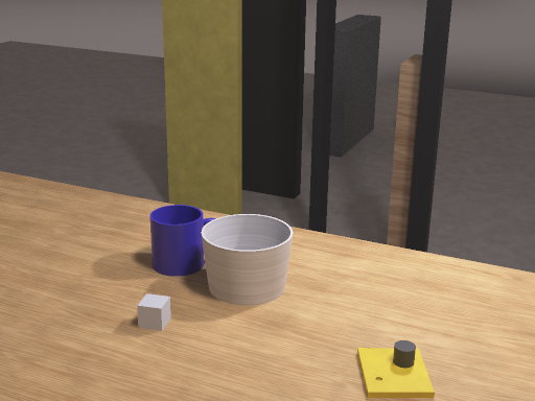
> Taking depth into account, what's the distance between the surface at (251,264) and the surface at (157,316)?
Approx. 6 inches
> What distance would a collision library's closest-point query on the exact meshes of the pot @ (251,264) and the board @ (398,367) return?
Approx. 7 inches
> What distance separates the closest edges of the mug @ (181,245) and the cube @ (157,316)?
Approx. 5 inches
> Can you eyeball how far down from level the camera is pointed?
Approx. 22 degrees
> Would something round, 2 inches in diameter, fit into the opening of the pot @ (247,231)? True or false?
True
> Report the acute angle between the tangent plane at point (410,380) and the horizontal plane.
Approx. 0 degrees
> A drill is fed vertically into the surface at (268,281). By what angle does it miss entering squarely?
Approx. 83 degrees
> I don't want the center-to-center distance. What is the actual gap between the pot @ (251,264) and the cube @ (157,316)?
Approx. 3 inches
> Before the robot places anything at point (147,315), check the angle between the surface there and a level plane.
Approx. 90 degrees
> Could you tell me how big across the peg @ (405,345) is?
Approx. 1 inch
